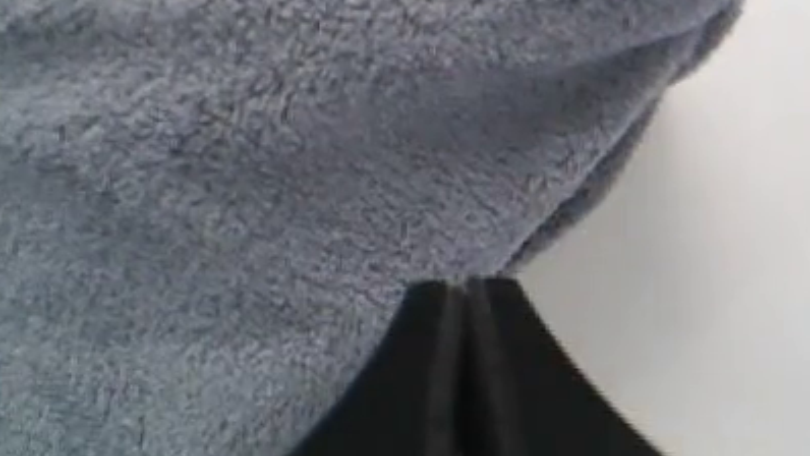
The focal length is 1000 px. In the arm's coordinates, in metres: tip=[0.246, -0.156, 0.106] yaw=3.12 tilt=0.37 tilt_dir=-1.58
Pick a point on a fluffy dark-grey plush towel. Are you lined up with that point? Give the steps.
Fluffy dark-grey plush towel: at (243, 9)
Going straight down, the gripper lands at: (462, 261)
Gap right in the picture ≈ -0.031 m
Gap up in the picture ≈ 0.048 m
Picture right, in the arm's axes = (cos(yaw), sin(yaw)) = (cos(3.12), sin(3.12)) = (-1.000, 0.022)
Picture up, in the arm's axes = (-sin(yaw), cos(yaw)) = (-0.022, -1.000)
Move = gap right × picture right + gap up × picture up = -0.031 × (-1.000, 0.022) + 0.048 × (-0.022, -1.000) = (0.030, -0.049) m
New position = tip + move = (0.246, -0.156) + (0.030, -0.049) = (0.276, -0.205) m
Distance to move = √(0.030² + (-0.049)²) = 0.057 m
Lined up (within 0.02 m)? 0.057 ≥ 0.02, so no
